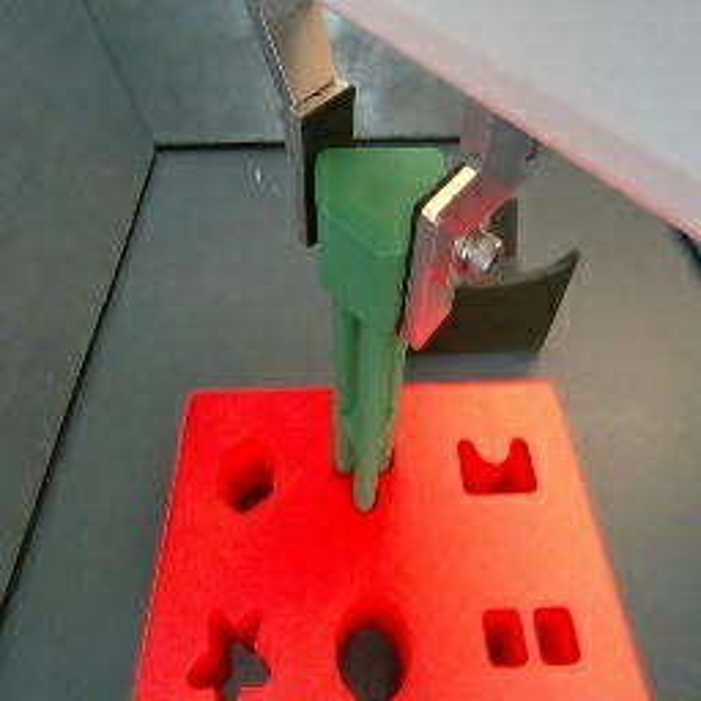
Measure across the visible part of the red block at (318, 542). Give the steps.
True size ≈ 22.8 cm
Endpoints: (162, 542), (601, 542)
Size in pixels = 601 - 162 = 439 px
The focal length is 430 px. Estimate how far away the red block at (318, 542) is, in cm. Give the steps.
Distance = focal length * true size / size in pixels = 430 * 22.8 / 439 = 22.3 cm
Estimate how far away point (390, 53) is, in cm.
45.2
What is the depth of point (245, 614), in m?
0.206
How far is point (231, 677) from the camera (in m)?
0.231
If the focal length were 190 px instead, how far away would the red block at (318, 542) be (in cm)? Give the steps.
Distance = focal length * true size / size in pixels = 190 * 22.8 / 439 = 9.9 cm
